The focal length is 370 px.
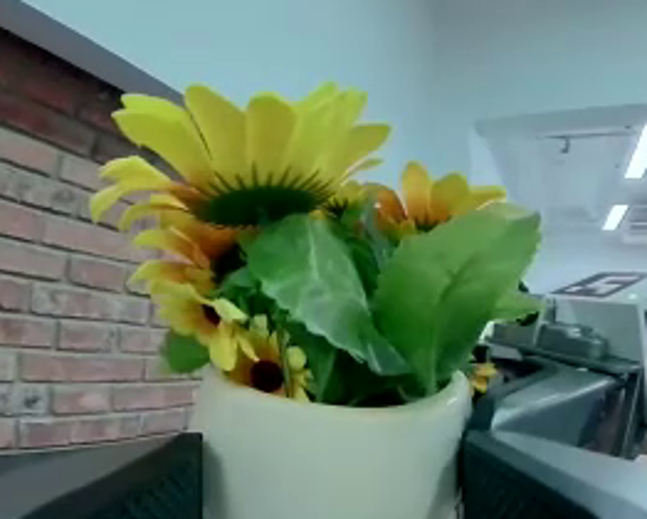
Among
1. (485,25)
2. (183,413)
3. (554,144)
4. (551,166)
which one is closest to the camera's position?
(183,413)

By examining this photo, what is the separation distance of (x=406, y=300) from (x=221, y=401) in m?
0.060

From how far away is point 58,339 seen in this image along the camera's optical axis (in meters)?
0.560

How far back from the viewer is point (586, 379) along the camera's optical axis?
0.132m

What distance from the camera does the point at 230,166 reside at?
0.100m

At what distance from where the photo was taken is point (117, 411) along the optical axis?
64.5cm

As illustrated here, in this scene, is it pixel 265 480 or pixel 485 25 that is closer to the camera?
pixel 265 480

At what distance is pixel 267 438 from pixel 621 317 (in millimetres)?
174

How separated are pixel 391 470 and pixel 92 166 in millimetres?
713

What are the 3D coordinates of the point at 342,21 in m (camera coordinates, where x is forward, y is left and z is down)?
(1.050, -0.055, -0.742)

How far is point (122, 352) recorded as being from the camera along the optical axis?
66.2 cm

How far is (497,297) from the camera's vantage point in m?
0.098

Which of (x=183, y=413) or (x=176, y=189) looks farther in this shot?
(x=183, y=413)

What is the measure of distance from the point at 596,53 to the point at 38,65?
2.234m

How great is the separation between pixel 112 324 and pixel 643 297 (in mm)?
753

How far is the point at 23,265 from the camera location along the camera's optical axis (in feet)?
1.683

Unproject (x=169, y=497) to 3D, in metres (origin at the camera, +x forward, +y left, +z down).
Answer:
(0.085, 0.041, 0.063)

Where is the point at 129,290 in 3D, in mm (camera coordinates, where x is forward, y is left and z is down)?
(680, 376, 59)

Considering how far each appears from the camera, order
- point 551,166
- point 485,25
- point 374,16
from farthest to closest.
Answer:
point 551,166 → point 485,25 → point 374,16

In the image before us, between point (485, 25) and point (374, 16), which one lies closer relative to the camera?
point (374, 16)

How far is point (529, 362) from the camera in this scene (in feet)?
0.578

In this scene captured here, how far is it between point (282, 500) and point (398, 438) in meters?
0.037

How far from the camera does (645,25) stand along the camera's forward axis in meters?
1.370
